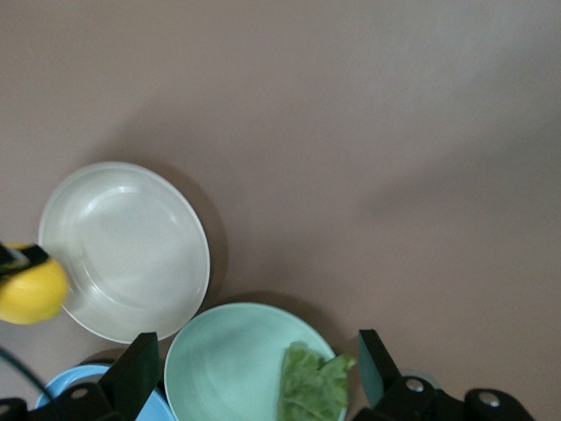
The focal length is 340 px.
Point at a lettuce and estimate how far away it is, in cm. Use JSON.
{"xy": [311, 381], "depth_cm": 34.4}
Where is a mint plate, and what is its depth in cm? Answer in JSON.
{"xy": [223, 360], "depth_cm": 38.0}
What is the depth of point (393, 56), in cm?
29.5
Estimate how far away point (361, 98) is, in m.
0.30
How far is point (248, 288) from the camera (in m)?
0.36
